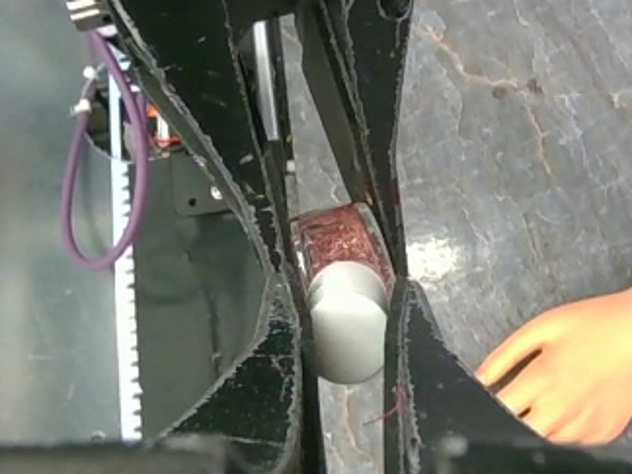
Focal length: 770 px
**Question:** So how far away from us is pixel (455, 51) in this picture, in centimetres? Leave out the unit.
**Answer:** 57.0

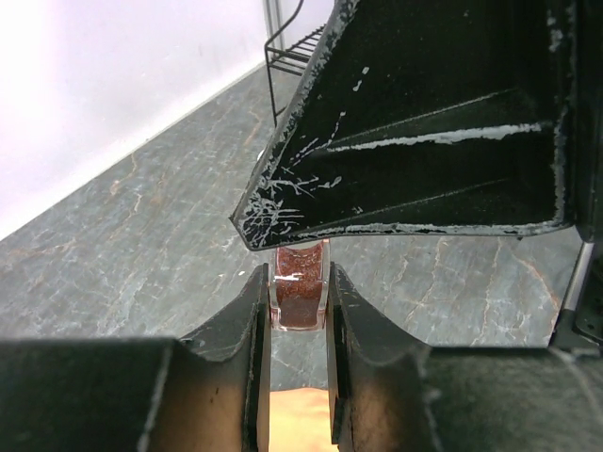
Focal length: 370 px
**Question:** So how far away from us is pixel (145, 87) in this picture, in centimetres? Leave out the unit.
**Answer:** 67.9

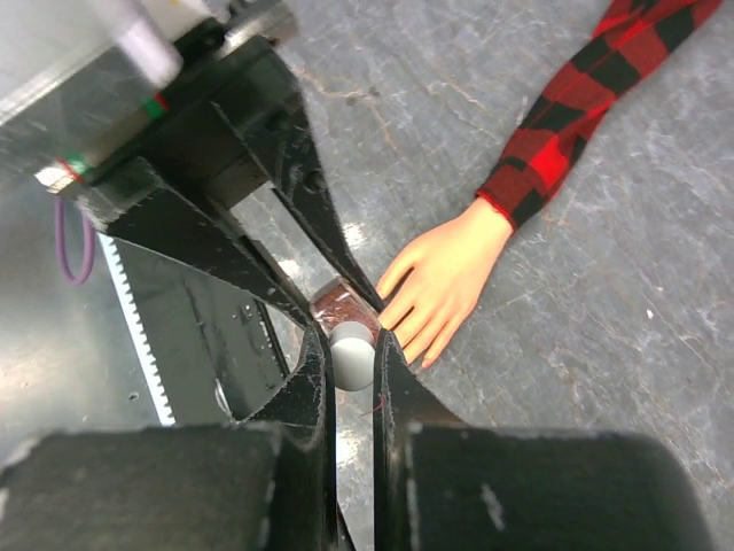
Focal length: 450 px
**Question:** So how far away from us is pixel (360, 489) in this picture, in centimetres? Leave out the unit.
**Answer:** 42.6

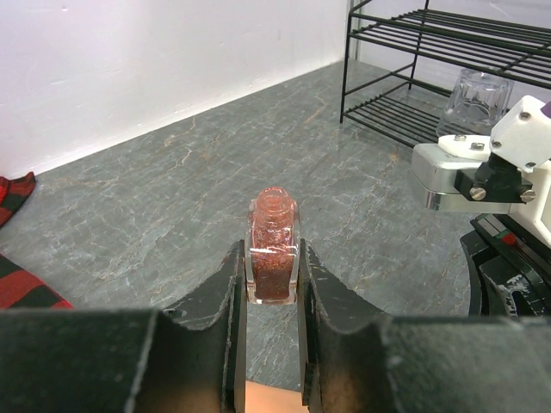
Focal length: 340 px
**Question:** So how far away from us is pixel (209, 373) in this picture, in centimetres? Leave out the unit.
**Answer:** 3.0

